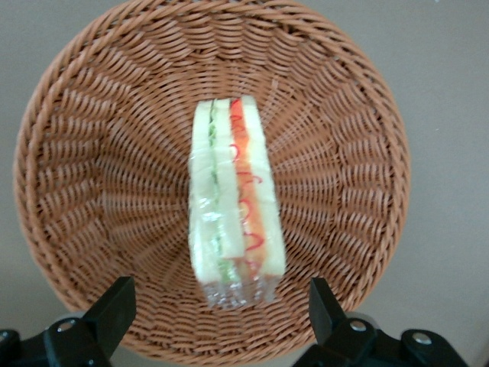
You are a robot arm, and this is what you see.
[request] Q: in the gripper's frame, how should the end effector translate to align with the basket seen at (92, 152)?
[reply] Left: 5 inches and up: 3 inches
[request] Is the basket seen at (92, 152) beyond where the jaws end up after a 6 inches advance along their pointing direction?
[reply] No
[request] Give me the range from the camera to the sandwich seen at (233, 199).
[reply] 7 inches
